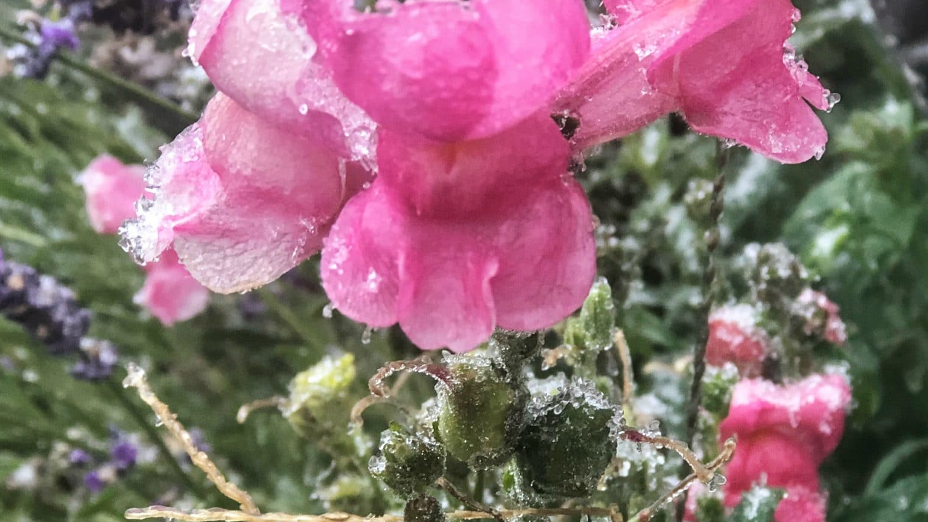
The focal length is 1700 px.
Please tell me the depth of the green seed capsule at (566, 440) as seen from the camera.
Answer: 152mm.
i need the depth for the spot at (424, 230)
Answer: Its depth is about 144mm.
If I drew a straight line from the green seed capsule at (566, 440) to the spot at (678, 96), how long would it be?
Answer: About 32mm apart.
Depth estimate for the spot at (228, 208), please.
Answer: About 148mm from the camera.
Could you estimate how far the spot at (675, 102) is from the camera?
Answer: 151mm.
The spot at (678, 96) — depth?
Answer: About 151mm.
